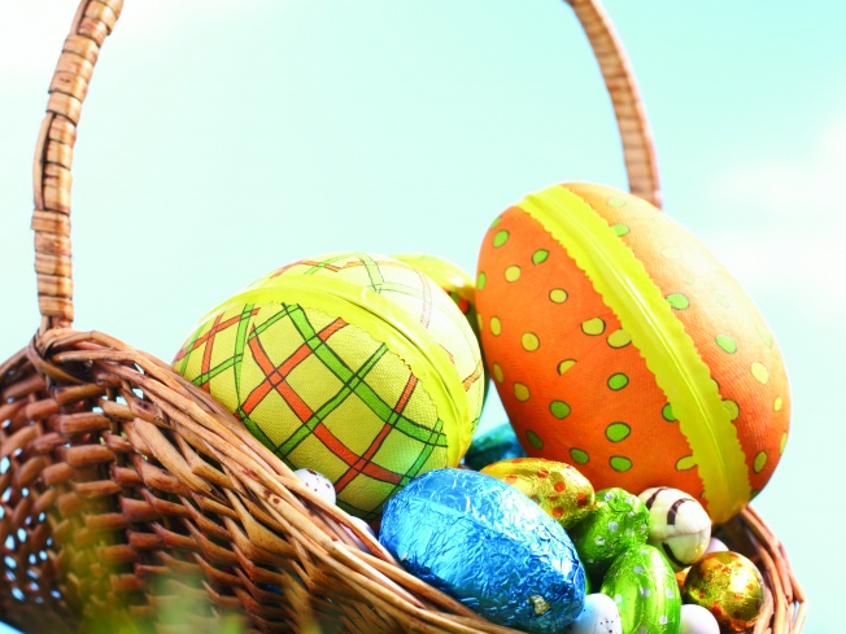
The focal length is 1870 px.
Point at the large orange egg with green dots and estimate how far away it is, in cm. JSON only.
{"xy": [631, 348], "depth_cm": 68.6}
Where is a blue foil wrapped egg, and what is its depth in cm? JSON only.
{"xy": [487, 549], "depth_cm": 58.6}
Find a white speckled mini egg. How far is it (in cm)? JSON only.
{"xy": [676, 524], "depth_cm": 67.4}
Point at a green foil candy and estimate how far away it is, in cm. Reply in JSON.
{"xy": [646, 602], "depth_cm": 63.1}
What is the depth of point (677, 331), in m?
0.69
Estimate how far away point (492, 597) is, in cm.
58.5
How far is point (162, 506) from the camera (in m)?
0.62
